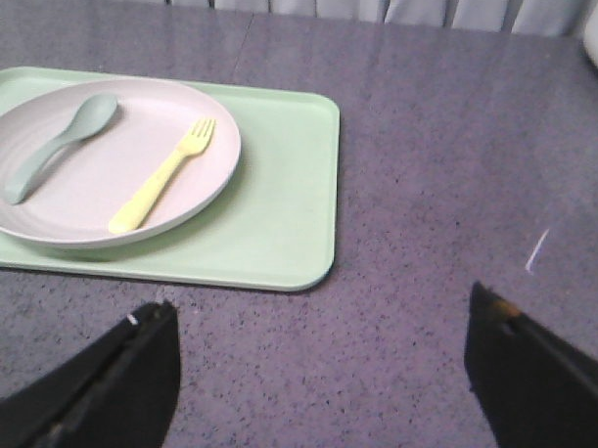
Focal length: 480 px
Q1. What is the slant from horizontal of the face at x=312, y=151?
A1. Approximately 1°

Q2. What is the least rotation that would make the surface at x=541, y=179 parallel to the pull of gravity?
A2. Approximately 90°

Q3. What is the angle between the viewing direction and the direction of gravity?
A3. Approximately 43°

